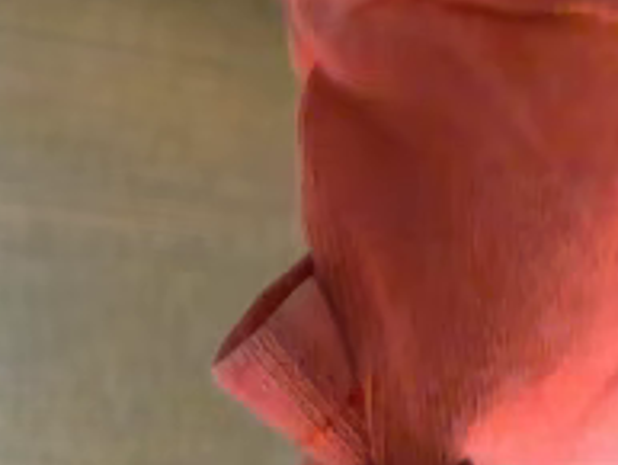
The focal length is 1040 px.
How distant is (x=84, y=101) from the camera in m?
0.234

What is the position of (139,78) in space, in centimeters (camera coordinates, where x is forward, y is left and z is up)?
(23.2, 3.7, 3.4)

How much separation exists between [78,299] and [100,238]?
0.016m

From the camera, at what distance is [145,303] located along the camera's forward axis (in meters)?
0.249

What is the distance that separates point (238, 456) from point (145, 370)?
32mm

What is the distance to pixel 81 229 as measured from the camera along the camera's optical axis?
0.798ft

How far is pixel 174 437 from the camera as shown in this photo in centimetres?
26.0

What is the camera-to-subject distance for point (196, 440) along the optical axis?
26.1 cm

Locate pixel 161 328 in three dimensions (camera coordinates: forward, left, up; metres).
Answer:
(0.251, 0.034, -0.022)

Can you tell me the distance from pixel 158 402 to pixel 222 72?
3.20 inches

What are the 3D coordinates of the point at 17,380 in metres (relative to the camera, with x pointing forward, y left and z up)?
(0.255, 0.067, -0.034)

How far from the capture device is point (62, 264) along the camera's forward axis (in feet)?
0.807

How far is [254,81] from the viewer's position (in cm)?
23.3

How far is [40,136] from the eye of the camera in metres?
0.236

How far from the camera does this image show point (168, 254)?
24.5 centimetres
